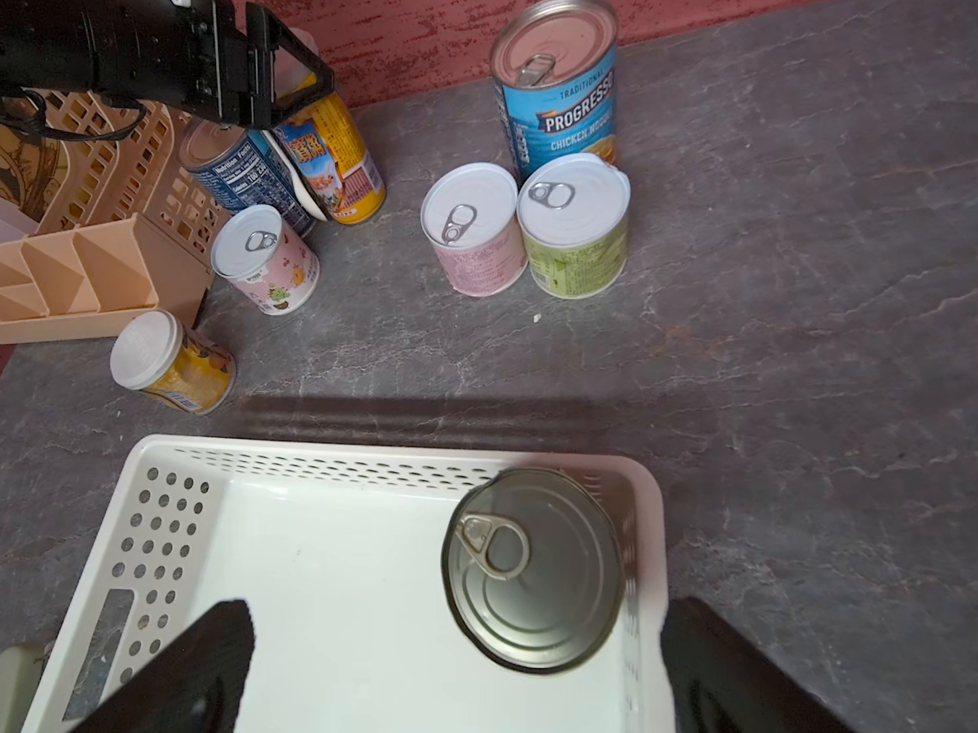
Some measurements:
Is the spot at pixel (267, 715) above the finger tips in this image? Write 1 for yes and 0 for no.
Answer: 0
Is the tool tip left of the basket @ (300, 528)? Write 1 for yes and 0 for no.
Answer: 0
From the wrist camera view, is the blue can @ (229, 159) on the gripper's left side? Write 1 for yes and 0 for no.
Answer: 1
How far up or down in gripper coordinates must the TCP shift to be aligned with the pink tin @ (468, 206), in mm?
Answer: Up by 43 millimeters
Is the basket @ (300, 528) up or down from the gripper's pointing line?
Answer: Down
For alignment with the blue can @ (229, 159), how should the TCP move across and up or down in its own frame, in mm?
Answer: Left by 191 millimeters, then up by 71 millimeters
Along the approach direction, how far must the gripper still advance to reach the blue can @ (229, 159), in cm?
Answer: 35.3 centimeters
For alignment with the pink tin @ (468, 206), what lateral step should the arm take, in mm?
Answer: Right by 11 millimeters
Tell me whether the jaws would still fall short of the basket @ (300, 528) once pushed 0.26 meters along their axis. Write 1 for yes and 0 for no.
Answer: 0
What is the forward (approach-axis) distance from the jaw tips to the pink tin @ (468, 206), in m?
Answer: 0.290 meters
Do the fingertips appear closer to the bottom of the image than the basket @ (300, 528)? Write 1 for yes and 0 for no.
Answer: 1
